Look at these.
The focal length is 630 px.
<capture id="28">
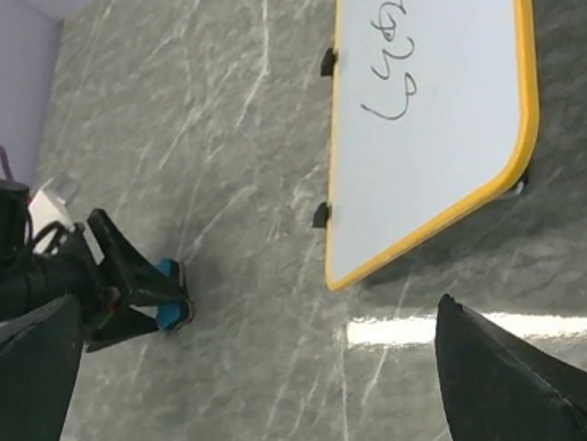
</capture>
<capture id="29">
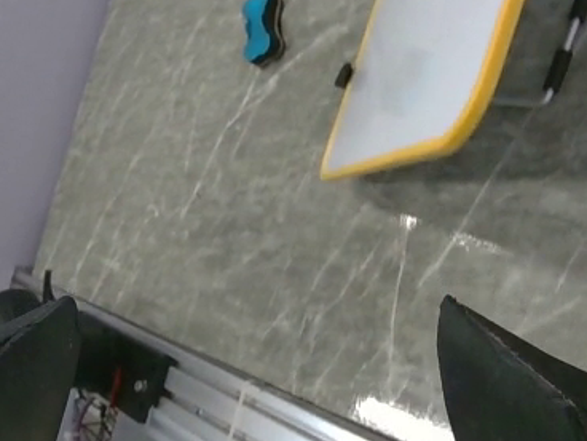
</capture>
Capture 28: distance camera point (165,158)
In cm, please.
Approx. 74.0 centimeters

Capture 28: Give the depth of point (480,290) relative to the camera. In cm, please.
Approx. 44.7 centimeters

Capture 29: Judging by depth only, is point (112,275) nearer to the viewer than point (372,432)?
No

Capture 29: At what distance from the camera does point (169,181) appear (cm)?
Approx. 67.9 centimeters

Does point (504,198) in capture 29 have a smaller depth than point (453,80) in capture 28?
No

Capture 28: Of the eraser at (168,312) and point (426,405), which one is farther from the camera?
The eraser at (168,312)

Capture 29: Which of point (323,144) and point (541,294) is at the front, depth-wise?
Point (541,294)

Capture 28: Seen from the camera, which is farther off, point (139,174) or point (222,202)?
Point (139,174)

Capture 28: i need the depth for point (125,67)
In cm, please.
Approx. 86.2 centimeters

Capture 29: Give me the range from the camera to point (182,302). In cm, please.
Approx. 61.3 centimeters

